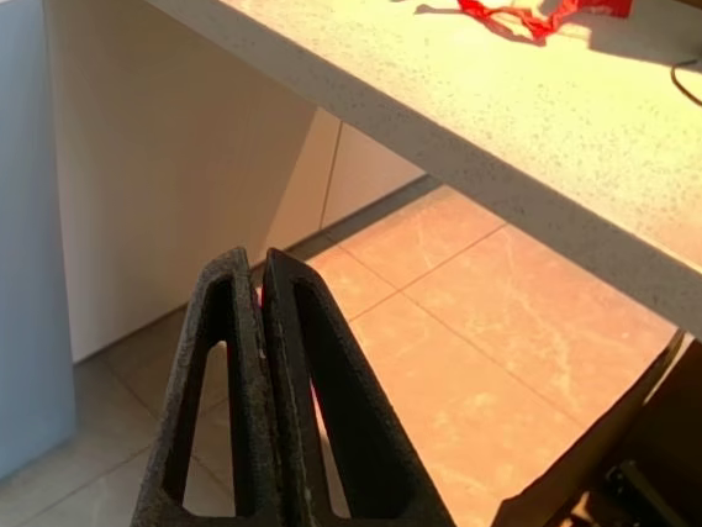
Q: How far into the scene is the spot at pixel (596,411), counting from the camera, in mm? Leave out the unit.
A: 1504
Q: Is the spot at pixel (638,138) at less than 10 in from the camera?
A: no
